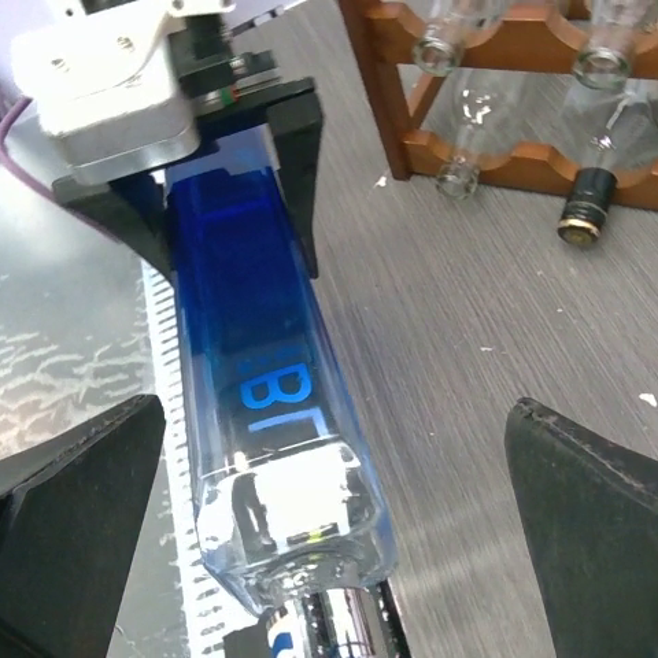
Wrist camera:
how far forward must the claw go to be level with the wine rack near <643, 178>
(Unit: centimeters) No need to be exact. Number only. 26
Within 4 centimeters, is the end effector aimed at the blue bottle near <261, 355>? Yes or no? no
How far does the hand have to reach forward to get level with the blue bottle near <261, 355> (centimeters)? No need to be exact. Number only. 6
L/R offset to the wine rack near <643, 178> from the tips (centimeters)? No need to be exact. right by 21
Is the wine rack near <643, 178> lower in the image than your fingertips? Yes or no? no
